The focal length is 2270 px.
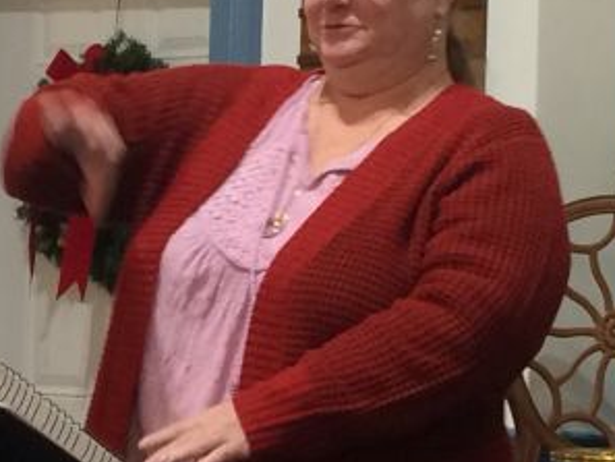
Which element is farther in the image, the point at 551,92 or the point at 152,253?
the point at 551,92

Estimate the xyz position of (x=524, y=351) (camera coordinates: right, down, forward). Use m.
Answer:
(0.20, 0.11, 2.11)

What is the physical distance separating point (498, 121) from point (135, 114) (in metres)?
0.41

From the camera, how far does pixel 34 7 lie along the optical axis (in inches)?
232

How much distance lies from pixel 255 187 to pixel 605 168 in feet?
9.28

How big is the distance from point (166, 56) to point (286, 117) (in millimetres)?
3309

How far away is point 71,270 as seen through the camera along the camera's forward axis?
5.62 meters

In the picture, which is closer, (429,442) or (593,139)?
(429,442)

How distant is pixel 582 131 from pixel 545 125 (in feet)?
0.40

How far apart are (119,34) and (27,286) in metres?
0.75

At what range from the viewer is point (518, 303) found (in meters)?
2.09

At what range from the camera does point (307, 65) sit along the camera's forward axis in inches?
195

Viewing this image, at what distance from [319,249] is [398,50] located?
0.78 ft

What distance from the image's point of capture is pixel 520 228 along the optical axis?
2117 millimetres

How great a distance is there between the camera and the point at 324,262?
2.13m

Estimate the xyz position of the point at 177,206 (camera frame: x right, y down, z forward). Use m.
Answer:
(-0.13, -0.02, 2.29)

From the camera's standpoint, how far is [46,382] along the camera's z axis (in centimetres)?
577

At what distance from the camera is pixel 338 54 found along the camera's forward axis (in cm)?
225

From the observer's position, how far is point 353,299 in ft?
6.95

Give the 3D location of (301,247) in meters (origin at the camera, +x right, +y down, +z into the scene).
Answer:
(-0.01, 0.02, 2.16)
